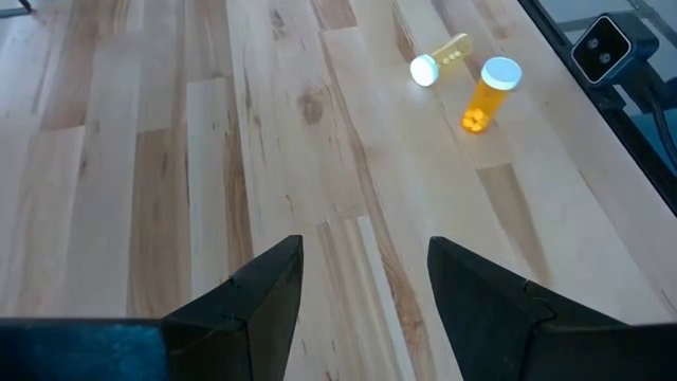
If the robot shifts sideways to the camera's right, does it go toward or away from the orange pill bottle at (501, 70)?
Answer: toward
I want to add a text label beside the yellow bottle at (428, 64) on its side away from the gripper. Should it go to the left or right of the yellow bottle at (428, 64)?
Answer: right
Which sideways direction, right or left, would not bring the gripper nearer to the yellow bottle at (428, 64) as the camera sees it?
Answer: left
